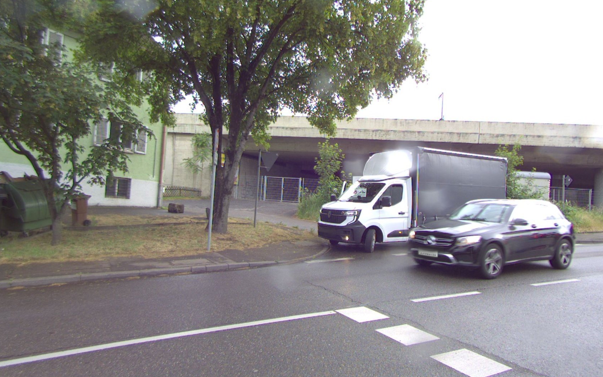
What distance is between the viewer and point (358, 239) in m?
11.1

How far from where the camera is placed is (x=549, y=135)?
28499mm

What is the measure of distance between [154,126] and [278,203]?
11.0m

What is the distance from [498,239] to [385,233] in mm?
3840

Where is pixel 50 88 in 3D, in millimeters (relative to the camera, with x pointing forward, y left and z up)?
(6363, 4600, 1748)

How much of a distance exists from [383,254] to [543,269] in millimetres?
3867

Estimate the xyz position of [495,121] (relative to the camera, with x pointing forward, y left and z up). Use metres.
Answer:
(29.05, -15.61, 5.18)

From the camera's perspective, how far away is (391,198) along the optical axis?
11362 mm

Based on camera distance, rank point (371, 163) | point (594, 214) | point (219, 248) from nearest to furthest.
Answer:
point (219, 248) < point (371, 163) < point (594, 214)

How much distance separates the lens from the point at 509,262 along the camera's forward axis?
24.9ft

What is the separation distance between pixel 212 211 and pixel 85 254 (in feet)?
12.8

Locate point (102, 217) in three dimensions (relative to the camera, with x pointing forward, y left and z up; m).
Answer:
(11.96, 6.88, -0.95)

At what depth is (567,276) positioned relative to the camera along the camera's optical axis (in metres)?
7.42

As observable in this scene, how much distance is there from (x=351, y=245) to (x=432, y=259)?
131 inches

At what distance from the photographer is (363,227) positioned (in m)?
10.7

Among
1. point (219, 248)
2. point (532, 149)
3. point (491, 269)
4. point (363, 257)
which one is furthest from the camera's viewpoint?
point (532, 149)

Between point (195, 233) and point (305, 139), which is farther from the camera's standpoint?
point (305, 139)

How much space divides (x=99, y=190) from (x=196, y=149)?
16670 millimetres

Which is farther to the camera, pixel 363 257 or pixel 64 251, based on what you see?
pixel 363 257

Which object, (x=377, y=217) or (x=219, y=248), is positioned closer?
(x=219, y=248)

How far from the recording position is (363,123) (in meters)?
30.2

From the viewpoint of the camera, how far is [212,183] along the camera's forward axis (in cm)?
1140

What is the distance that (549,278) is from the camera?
7242 mm
